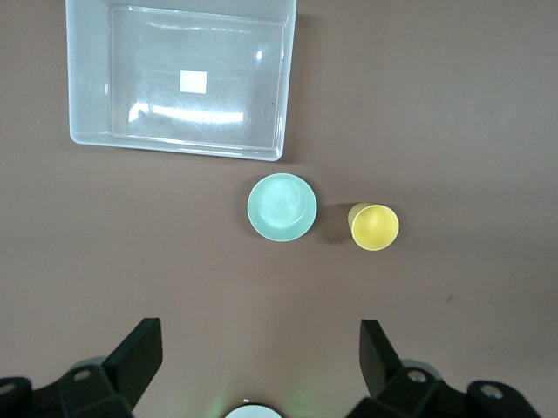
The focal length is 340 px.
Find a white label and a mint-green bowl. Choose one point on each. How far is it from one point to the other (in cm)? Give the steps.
White label: at (193, 80), depth ≈ 57.9 cm
Mint-green bowl: at (282, 200), depth ≈ 62.1 cm
Difference across the image ≈ 25.6 cm
Depth difference = 62.1 − 57.9 = 4.2 cm
Distance = √(difference across the image² + depth difference²) = √(25.6² + 4.2²) = 25.9 cm
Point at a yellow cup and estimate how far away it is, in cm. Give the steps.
Pixel: (372, 222)
Opposite edges: (373, 205), (373, 250)
Size in pixels = 250 − 205 = 45 px
Actual size ≈ 7.6 cm
Distance = focal length × actual size / size in pixels = 340 × 7.6 / 45 = 57.4 cm
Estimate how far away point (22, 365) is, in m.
0.683
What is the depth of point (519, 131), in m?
0.599
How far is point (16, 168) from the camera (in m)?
0.604
